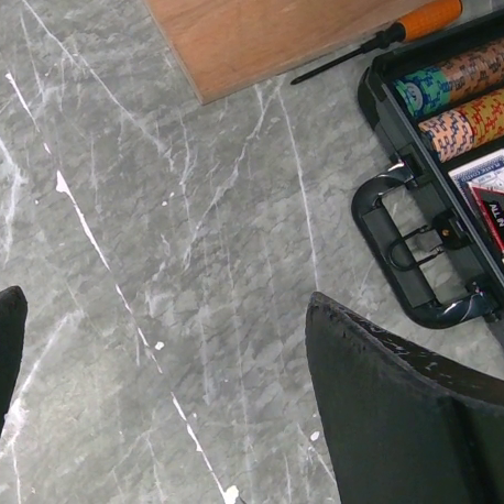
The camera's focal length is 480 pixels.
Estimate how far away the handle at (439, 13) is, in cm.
48.8
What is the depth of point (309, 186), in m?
0.429
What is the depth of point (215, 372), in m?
0.385
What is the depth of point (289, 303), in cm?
40.2
